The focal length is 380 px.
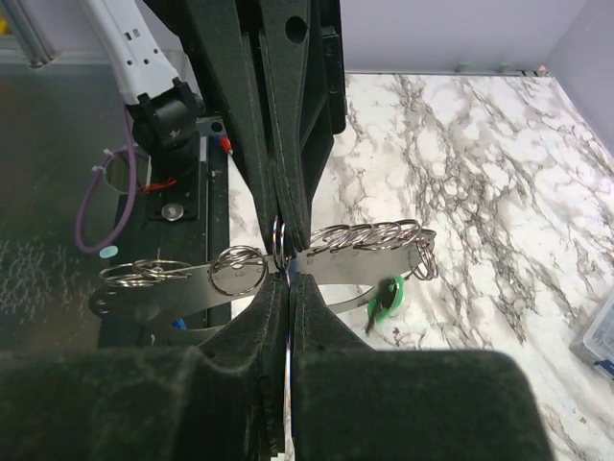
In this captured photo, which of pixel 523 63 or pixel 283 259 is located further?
pixel 523 63

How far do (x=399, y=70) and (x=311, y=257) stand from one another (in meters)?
0.780

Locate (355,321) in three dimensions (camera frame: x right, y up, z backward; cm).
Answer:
(5.9, -11.4, -48.7)

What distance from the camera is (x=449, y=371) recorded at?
0.104ft

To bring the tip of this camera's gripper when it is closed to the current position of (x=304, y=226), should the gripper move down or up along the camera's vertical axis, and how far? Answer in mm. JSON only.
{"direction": "up", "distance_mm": 22}

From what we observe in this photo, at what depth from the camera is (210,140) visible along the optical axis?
62.3 cm

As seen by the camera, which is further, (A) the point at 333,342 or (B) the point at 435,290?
(B) the point at 435,290

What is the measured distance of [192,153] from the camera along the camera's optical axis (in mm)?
547

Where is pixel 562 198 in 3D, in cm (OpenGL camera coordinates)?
(43.1, 6.0, -63.5)

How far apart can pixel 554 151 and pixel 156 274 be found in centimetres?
76.6

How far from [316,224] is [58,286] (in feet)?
1.142

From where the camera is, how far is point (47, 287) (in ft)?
1.535

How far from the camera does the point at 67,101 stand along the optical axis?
0.631 meters

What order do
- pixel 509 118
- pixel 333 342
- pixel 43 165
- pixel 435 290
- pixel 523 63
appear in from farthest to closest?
pixel 523 63, pixel 509 118, pixel 43 165, pixel 435 290, pixel 333 342

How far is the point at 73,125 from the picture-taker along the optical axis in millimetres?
605

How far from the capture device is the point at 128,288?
0.495 ft

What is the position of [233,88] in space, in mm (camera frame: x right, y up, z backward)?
(-28, 54, -139)

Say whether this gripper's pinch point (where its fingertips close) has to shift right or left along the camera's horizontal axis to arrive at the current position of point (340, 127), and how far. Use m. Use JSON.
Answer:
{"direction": "right", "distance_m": 0.021}

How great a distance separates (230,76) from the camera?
0.139m

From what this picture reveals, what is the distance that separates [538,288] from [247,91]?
1.810 ft

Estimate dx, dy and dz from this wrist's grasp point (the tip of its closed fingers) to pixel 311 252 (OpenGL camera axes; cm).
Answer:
(0.6, 1.2, -0.2)

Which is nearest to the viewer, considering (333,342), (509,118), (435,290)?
(333,342)

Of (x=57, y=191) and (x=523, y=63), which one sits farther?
(x=523, y=63)

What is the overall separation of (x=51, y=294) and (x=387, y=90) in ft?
2.127

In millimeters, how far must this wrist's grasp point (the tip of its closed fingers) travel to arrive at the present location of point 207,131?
104

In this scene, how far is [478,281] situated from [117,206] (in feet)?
1.733

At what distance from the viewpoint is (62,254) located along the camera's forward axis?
49.2 cm
